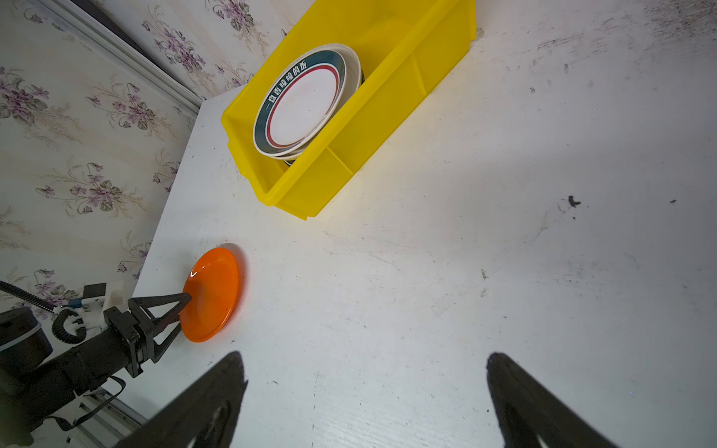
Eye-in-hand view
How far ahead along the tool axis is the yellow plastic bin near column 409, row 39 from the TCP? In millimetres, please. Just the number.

283

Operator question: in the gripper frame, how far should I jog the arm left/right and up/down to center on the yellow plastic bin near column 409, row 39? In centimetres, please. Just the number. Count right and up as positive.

(5.7, 13.3)

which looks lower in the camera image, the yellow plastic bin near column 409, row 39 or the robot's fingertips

the robot's fingertips

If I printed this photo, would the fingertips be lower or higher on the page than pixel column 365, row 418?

higher

